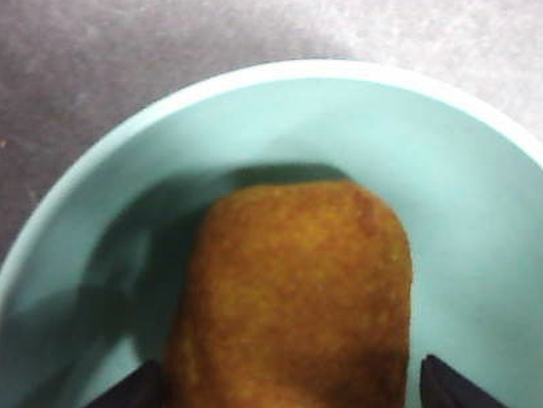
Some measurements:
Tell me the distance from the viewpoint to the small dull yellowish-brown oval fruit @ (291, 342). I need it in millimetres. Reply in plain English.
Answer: In camera coordinates, the small dull yellowish-brown oval fruit @ (291, 342) has a depth of 112 mm.
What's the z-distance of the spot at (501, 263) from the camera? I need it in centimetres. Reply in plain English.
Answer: From the viewpoint of this photo, the spot at (501, 263) is 13.7 cm away.
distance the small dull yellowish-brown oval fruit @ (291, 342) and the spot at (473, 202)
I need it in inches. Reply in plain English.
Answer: The spot at (473, 202) lies at a distance from the small dull yellowish-brown oval fruit @ (291, 342) of about 2.1 in.
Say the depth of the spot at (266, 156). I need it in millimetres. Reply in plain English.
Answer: Relative to the camera, the spot at (266, 156) sits at a depth of 140 mm.
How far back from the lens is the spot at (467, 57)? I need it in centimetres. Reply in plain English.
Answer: Along the camera's viewing axis, the spot at (467, 57) is 17.2 cm out.
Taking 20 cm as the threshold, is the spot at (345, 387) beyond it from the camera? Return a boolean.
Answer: False
